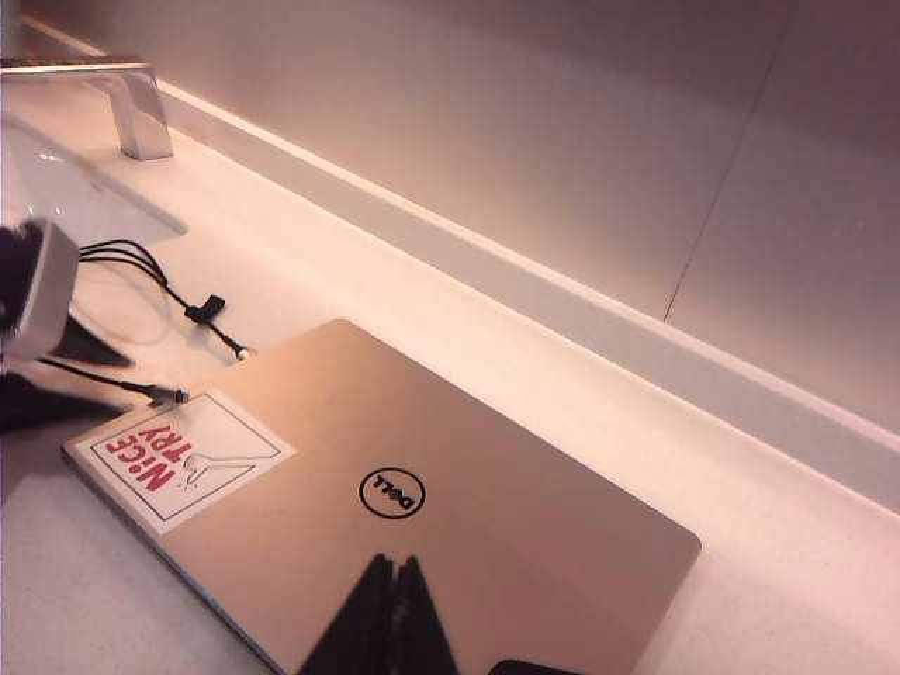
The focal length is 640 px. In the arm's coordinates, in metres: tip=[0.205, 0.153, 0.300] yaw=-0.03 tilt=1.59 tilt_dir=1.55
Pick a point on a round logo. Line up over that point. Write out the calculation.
Round logo: at (391, 492)
Where the gripper would land: below the image
Offset right in the image ≈ 0.004 m
Offset up in the image ≈ 0.219 m
Image right, in the arm's axes = (cos(yaw), sin(yaw)) = (cos(-0.03), sin(-0.03)) = (1.000, -0.030)
Image up, in the arm's axes = (-sin(yaw), cos(yaw)) = (0.030, 1.000)
Move = offset right * image right + offset up * image up = 0.004 * (1.000, -0.030) + 0.219 * (0.030, 1.000) = (0.011, 0.219) m
Goal = tip + move = (0.205, 0.153) + (0.011, 0.219) = (0.216, 0.372) m
Length of the move = sqrt(0.011^2 + 0.219^2) = 0.219 m
Lined up before the move (within 0.02 m)? 0.219 >= 0.02, so no
